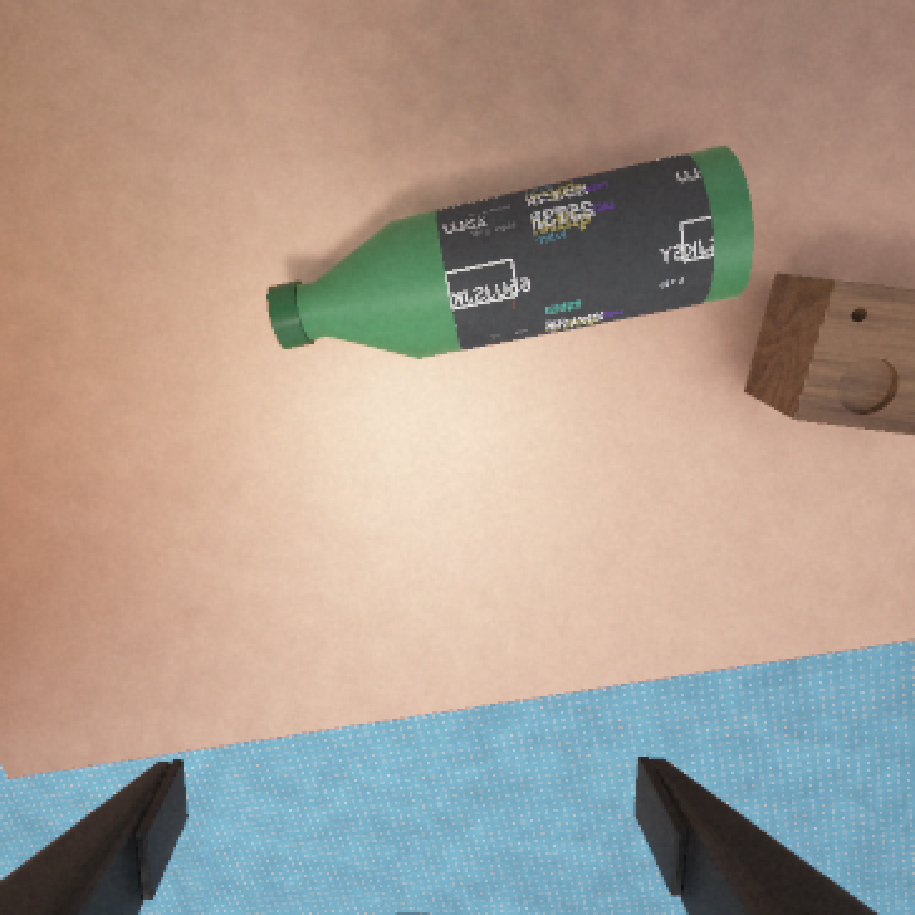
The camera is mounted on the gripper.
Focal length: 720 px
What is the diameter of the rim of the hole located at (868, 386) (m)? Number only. 0.024
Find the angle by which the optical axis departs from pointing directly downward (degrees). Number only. 17
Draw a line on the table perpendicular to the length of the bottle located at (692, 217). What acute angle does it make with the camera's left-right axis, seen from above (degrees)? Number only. 77
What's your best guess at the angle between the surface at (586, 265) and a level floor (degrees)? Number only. 6
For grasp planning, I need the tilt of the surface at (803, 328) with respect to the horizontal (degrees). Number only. 90
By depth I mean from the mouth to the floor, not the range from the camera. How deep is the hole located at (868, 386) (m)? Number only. 0.006
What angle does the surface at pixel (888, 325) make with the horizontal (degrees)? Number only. 0
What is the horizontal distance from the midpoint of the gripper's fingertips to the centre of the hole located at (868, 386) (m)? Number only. 0.175
